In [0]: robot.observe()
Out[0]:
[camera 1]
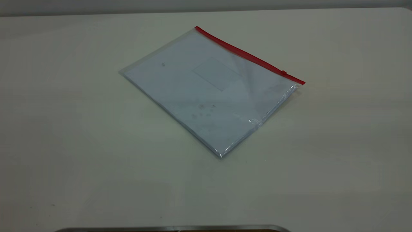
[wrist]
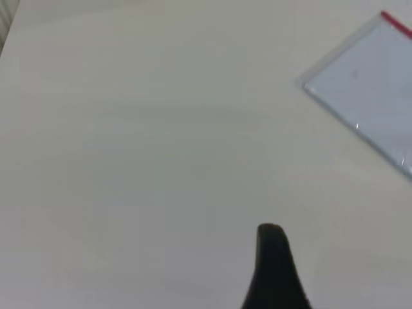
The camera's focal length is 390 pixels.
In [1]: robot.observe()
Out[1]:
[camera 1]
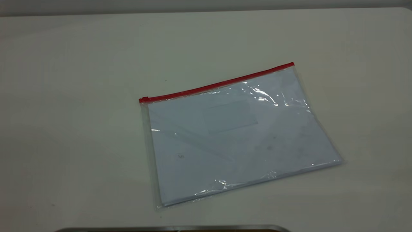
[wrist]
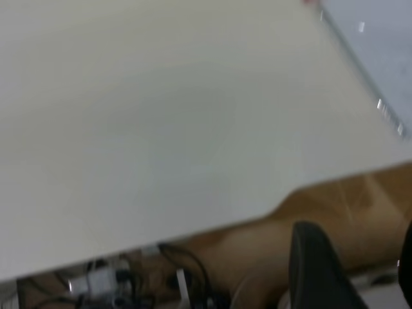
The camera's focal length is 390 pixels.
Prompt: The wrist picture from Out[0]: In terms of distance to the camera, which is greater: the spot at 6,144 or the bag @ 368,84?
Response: The bag @ 368,84 is farther.

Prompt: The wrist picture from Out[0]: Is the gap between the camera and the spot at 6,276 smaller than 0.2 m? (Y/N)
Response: N.

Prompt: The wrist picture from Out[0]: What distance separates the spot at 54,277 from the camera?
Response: Approximately 0.464 m.

